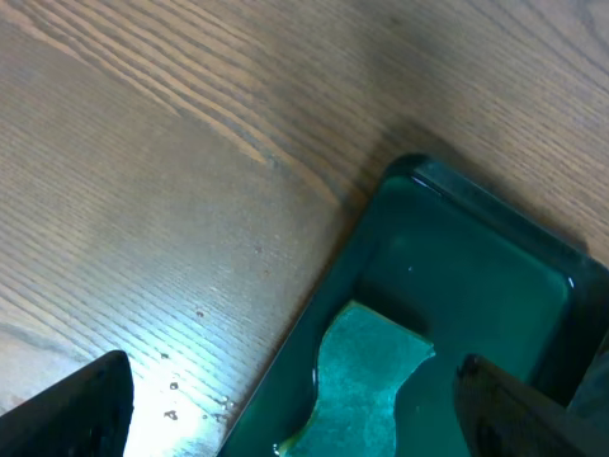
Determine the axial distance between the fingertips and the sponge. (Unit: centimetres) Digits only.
13.8
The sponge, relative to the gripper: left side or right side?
right
